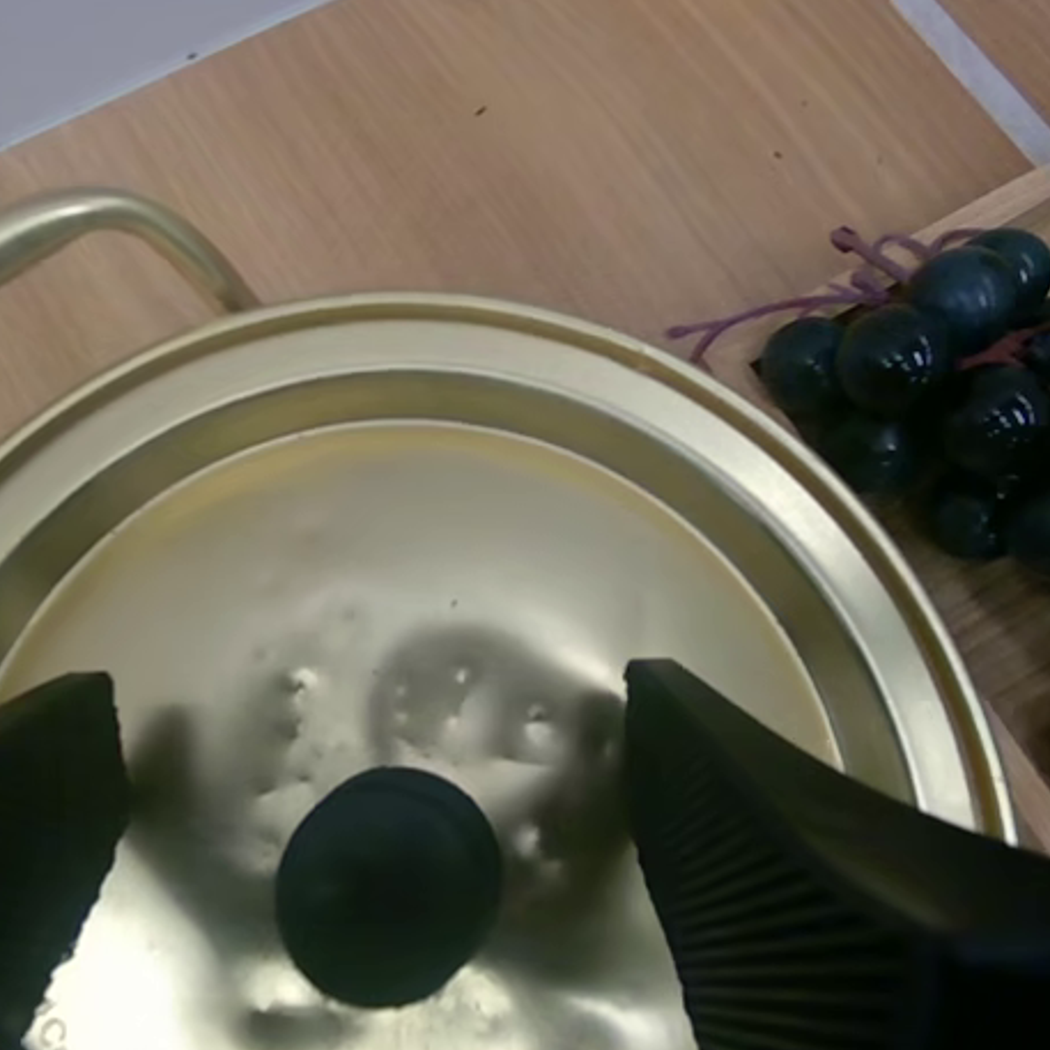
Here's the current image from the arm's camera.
Of the black knob and the lid, which has the smaller depth? Use a full sentence.

From the camera's viewpoint, the closer of the black knob and the lid is the black knob.

What gripper opening do I need for the black knob? Tell me briefly.

The black knob measures 2.6 cm across.

Estimate, in the real 3D scene, the distance from the black knob at (x=389, y=885) to the lid at (x=419, y=545). Use a full sentence.

Between the black knob and the lid, the distance is 5.4 cm.

